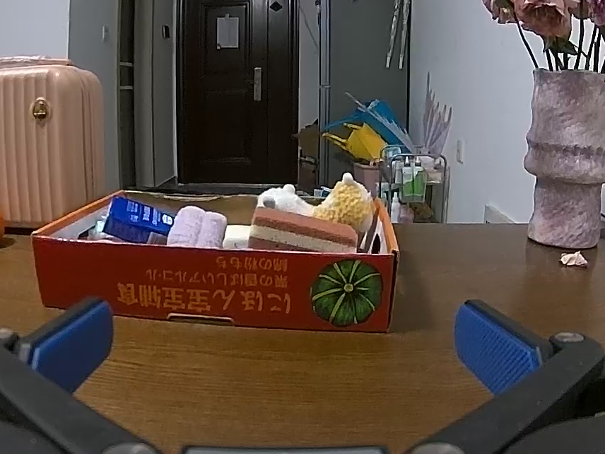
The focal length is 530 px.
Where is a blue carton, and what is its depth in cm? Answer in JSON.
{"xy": [138, 217], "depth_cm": 52.1}
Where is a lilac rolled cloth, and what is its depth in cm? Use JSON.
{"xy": [198, 227], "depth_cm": 51.5}
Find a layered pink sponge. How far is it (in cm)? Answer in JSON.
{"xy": [301, 230], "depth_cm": 47.3}
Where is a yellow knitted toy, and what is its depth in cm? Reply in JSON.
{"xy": [345, 202], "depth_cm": 56.7}
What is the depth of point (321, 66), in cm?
319.3
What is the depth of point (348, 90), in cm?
320.1
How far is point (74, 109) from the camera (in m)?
0.687
